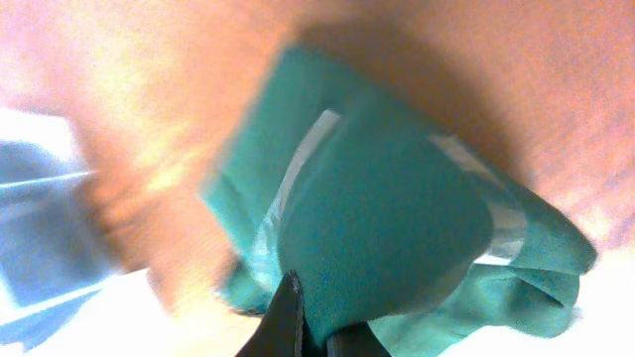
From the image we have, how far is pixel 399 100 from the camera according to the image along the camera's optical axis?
0.19m

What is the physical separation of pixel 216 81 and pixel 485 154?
186mm

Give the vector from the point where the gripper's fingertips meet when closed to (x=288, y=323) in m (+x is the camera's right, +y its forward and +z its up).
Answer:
(-0.005, -0.027, 0.004)

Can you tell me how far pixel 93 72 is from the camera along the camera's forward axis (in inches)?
10.88

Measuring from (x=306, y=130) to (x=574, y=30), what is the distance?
0.492 feet

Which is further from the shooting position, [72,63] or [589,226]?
[72,63]

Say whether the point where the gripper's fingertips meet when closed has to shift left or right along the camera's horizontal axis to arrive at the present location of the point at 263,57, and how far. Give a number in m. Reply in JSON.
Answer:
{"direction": "left", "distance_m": 0.035}

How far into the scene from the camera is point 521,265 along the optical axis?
0.17 meters

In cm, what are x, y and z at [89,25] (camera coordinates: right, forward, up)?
(-19.2, 27.2, 13.0)

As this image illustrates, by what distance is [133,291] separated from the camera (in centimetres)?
29.0

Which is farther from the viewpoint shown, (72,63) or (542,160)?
(72,63)

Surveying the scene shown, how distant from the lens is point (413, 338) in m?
0.20

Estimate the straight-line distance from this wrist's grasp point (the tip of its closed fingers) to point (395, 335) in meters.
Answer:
0.13

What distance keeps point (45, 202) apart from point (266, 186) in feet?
0.64

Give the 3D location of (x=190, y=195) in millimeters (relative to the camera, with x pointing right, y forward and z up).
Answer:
(-99, 256, -15)

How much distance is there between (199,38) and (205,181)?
0.11m

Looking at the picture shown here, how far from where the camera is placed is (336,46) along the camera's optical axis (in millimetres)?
203

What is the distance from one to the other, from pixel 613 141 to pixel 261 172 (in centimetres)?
19.5

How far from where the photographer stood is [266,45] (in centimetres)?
21.9

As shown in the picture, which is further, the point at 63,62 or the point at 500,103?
the point at 63,62

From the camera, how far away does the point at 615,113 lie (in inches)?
6.30

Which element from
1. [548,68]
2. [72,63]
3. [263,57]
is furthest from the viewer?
[72,63]

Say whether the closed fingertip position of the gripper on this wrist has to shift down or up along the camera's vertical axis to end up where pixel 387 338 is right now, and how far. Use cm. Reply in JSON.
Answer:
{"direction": "down", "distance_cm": 6.6}

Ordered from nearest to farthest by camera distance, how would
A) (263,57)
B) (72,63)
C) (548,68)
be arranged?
(548,68)
(263,57)
(72,63)

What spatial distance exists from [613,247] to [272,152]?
0.20 metres

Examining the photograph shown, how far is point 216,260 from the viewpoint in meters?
0.25

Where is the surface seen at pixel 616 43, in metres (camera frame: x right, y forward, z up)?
(0.148, 0.157, 0.066)
